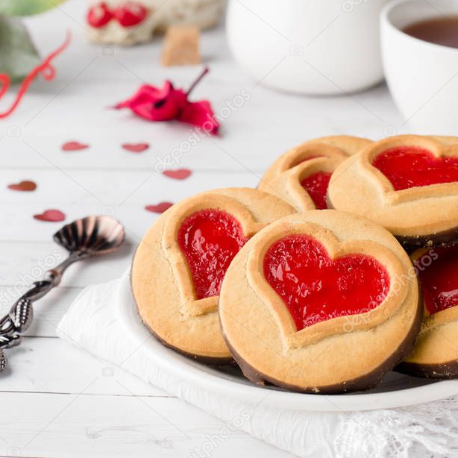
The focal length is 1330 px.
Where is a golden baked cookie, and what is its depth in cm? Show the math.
Position in the image: (321, 303)
Opposite edges: (220, 317), (418, 289)
Apparent size = √((418 − 220)² + (317 − 289)²) = 200 px
Physical size ≈ 6.7 cm
Depth = focal length × physical size / apparent size = 1330 × 6.7 / 200 = 44.6 cm
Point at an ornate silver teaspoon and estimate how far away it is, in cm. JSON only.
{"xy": [22, 309], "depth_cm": 50.8}
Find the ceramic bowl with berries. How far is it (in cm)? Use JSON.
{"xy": [151, 3], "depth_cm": 75.9}
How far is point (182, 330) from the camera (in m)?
0.456
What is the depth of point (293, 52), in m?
0.671
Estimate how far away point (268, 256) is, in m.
0.457
